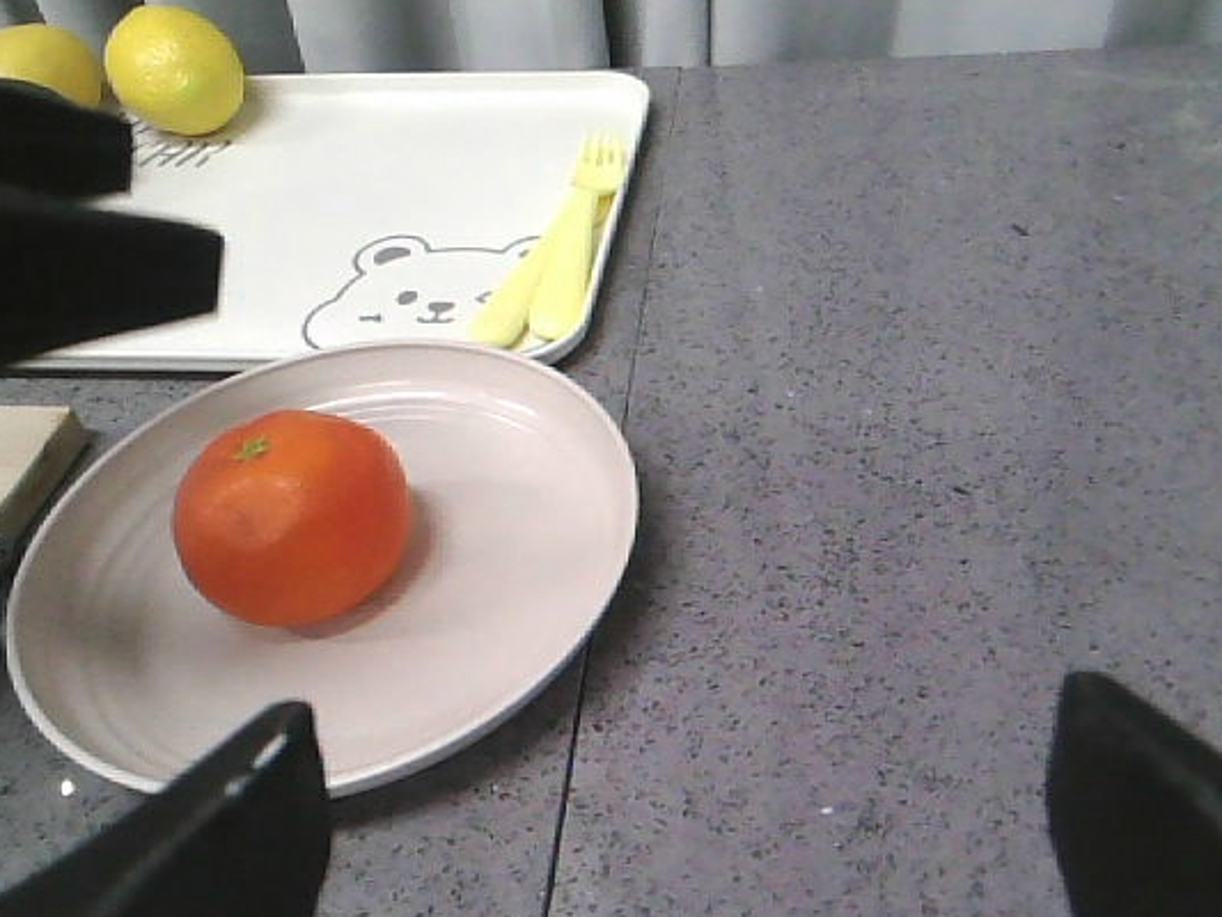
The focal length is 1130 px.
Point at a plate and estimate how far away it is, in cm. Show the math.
Position in the image: (131, 672)
Endpoints: (21, 568), (622, 568)
Apparent size = 622 - 21 = 601 px
Actual size ≈ 19.5 cm
Distance = focal length · actual size / apparent size = 1130 · 19.5 / 601 = 36.7 cm
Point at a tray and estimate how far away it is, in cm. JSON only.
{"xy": [356, 191], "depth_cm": 58.3}
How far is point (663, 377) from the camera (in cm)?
45.8
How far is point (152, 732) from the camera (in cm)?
34.1
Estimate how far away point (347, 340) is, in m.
0.489
